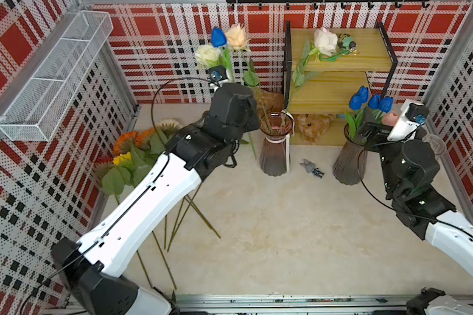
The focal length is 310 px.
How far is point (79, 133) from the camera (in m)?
0.947
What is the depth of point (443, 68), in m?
1.121
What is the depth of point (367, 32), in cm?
101.9
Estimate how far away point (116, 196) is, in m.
0.978
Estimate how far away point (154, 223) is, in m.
0.460
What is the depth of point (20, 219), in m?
0.715
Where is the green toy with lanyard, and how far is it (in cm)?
(346, 45), 89.5 cm
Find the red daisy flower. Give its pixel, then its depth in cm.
(101, 165), 100.8 cm
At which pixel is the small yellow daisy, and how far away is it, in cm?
(115, 161), 100.8 cm
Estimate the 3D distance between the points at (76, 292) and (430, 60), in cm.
121.3
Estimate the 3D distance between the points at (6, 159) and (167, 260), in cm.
45.1
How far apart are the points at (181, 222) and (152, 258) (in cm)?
12.2
